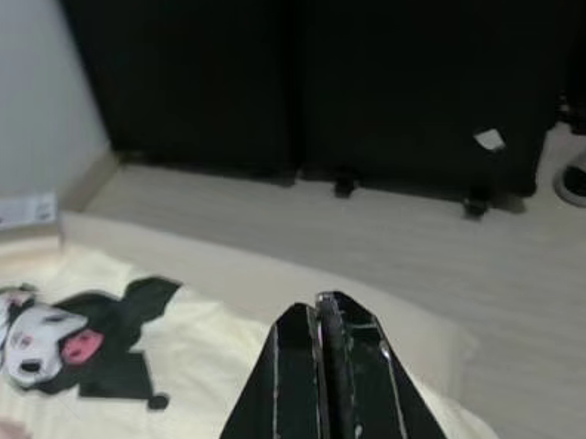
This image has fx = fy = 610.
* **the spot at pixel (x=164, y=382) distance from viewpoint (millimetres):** 478
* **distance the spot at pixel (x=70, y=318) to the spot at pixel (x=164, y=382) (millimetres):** 137
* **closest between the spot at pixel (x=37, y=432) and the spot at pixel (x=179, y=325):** spot at pixel (x=37, y=432)
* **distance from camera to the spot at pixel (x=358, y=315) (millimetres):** 91
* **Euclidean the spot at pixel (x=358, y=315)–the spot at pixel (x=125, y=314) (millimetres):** 510
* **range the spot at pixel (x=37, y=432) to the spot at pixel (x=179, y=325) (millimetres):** 146
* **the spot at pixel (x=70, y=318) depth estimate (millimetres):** 557
